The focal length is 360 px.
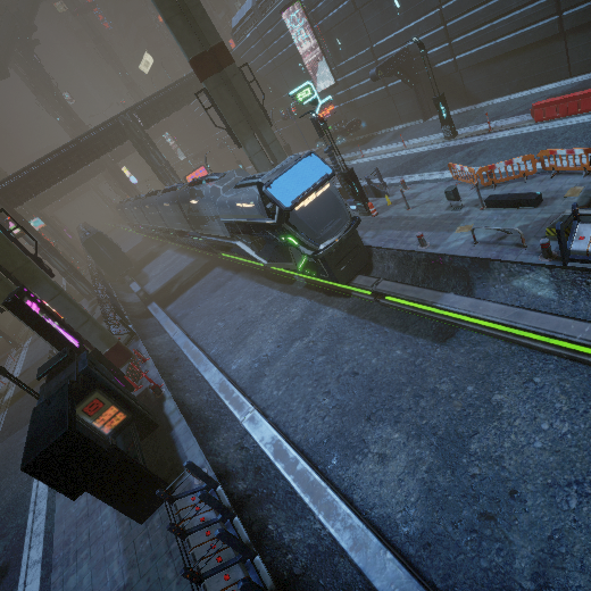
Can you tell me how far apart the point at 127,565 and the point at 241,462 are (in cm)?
355

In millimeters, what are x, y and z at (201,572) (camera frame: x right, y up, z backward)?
(-1832, -5484, -7426)

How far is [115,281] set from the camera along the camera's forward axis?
42118 mm

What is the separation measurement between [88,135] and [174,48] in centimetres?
4812

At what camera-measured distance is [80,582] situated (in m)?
9.97

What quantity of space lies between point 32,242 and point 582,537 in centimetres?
4120

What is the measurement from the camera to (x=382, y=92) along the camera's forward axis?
2757 centimetres

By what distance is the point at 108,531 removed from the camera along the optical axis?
10858 millimetres

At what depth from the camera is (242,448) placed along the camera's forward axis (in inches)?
465

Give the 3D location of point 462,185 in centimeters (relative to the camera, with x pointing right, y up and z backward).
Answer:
(734, 482, -1548)

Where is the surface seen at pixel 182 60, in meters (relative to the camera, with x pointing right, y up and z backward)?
(-21.51, 45.18, -70.62)

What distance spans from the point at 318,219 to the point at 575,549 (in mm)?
12038

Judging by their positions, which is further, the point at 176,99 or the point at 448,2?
the point at 176,99

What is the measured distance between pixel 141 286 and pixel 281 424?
27.4 metres

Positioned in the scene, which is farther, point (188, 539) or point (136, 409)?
point (136, 409)

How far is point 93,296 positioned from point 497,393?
38.2 m

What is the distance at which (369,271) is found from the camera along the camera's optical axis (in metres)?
15.7

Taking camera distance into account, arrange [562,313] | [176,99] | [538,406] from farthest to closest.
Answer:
1. [176,99]
2. [562,313]
3. [538,406]

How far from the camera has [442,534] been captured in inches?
284

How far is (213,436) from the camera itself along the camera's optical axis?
491 inches

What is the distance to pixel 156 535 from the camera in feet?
32.0

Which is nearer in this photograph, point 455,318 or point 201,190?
point 455,318

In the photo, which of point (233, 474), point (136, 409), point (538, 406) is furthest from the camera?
point (136, 409)
